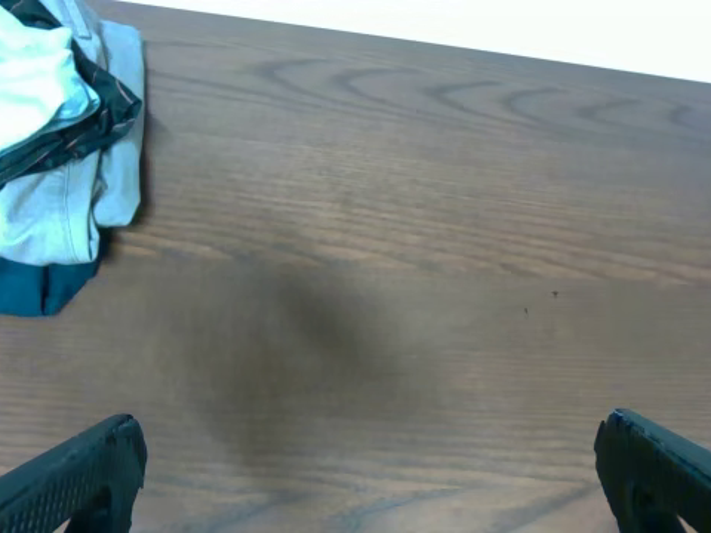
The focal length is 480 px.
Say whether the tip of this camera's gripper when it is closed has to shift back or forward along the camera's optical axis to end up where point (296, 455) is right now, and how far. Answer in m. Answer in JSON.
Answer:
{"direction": "forward", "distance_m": 0.237}

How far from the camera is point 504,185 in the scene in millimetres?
498

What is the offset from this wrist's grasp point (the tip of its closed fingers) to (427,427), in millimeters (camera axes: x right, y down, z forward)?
(51, 85, 259)

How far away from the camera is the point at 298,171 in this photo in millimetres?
468

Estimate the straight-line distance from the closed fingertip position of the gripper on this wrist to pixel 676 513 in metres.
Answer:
0.053

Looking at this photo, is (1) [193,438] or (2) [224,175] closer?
(1) [193,438]

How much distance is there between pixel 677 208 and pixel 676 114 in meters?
0.174

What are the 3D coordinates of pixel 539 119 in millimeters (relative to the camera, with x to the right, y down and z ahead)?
(220, -176, 564)

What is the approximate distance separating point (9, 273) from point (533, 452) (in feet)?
1.309

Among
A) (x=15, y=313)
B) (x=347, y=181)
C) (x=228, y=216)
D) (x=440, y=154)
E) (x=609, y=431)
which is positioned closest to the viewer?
(x=609, y=431)

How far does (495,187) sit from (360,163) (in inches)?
5.58

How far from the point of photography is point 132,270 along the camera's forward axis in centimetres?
38.7

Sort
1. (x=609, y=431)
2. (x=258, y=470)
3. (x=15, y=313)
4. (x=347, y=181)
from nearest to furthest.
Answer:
1. (x=609, y=431)
2. (x=258, y=470)
3. (x=15, y=313)
4. (x=347, y=181)

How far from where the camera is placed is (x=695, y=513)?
0.221ft

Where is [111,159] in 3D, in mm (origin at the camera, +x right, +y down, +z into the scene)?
(-192, -85, 383)

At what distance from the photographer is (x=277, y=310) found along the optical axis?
38.7cm

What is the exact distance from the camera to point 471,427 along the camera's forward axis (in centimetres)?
35.9

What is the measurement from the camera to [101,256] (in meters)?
0.390

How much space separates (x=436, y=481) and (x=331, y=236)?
8.59 inches

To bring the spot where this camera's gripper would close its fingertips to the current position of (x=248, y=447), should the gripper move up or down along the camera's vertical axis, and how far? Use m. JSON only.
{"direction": "down", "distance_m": 0.090}

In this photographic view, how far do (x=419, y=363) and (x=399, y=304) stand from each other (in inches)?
2.11

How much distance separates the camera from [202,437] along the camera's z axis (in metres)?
0.329

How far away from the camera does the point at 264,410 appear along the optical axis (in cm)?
34.5

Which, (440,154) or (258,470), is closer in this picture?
(258,470)

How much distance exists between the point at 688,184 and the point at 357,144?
0.388 metres

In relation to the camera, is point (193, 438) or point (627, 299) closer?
point (193, 438)

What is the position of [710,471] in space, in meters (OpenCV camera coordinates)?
(0.050, 0.029, 0.066)
